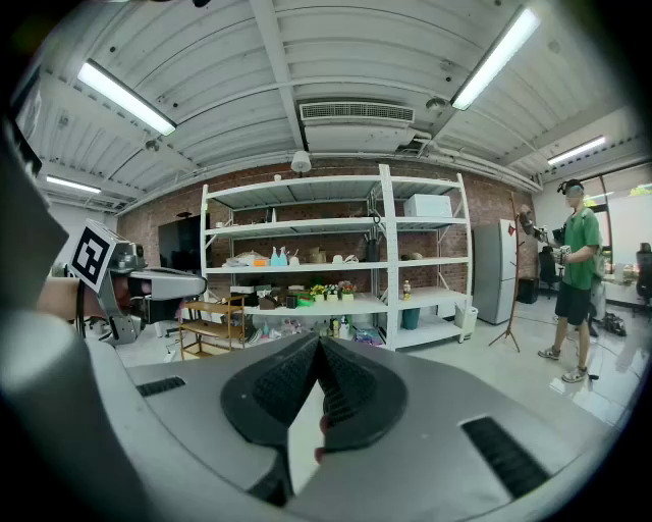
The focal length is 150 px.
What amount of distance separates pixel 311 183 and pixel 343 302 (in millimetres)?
1281

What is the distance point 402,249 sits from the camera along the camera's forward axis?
202.2 cm

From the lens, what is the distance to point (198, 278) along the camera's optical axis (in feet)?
0.669

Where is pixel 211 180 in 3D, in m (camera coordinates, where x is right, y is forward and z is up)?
(-1.854, 2.133, 1.373)

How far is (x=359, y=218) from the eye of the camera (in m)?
1.367

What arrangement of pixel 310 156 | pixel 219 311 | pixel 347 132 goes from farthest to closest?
pixel 310 156, pixel 347 132, pixel 219 311

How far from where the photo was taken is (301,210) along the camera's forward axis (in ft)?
6.726

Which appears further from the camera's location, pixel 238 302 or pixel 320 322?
pixel 320 322

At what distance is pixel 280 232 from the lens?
77.31 inches

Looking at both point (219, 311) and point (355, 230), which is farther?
point (355, 230)

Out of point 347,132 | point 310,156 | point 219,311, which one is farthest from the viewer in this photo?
point 310,156

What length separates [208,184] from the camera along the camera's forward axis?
84.13 inches

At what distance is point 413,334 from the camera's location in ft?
4.997

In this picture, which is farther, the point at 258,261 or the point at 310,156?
the point at 310,156

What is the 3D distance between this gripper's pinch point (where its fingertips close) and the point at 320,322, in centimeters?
209.8

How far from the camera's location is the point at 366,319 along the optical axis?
2030mm

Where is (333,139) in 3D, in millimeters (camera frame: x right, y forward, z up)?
(166, 1630, 1529)

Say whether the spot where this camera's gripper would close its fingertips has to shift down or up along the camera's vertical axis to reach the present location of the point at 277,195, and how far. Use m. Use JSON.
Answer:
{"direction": "up", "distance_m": 0.856}

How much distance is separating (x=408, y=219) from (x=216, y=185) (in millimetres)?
2824

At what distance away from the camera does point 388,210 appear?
135.9 cm

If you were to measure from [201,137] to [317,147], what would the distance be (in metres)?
1.718

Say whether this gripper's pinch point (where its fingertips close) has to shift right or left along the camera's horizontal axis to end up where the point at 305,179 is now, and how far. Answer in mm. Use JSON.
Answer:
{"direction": "left", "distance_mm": 140}

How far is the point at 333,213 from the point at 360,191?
1.534 feet

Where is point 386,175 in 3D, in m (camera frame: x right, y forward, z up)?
(0.656, 1.346, 0.849)

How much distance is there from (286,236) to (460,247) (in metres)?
2.739

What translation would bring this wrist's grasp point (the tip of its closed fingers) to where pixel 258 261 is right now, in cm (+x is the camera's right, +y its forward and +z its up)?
(-67.7, 152.7, 5.3)

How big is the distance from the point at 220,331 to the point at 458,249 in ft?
11.055
